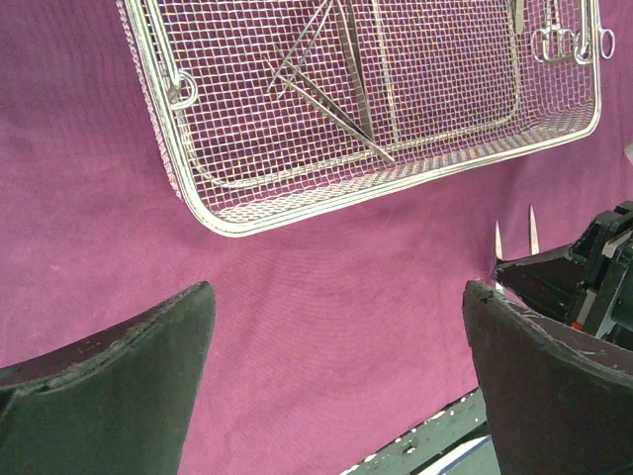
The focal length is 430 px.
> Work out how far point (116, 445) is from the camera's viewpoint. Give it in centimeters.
8.7
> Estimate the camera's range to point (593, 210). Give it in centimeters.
46.9
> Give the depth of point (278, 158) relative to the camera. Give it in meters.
0.284
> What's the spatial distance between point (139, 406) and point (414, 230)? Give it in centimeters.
28.2
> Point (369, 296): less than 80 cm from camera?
yes
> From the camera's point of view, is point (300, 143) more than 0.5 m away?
no
